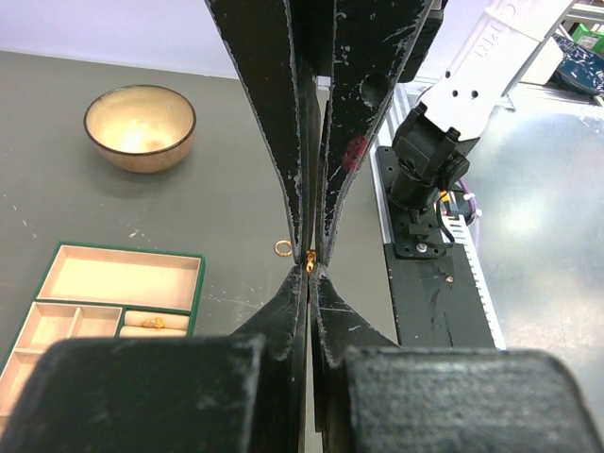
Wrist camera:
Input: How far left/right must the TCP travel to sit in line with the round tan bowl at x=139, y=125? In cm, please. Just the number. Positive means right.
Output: -23.4
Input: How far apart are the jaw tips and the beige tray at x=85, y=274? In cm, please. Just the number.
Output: 34.7
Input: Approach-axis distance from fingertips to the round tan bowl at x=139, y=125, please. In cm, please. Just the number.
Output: 34.6
